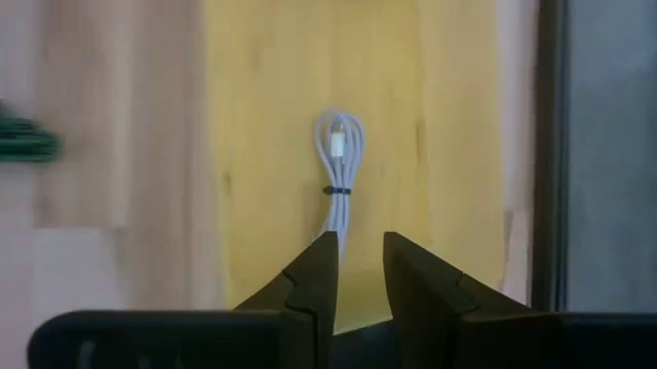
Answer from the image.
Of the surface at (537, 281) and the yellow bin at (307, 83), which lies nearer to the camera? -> The yellow bin at (307, 83)
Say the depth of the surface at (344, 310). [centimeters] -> Roughly 25.6 centimeters
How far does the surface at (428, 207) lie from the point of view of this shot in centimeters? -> Roughly 28.7 centimeters
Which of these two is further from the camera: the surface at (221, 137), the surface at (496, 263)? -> The surface at (496, 263)
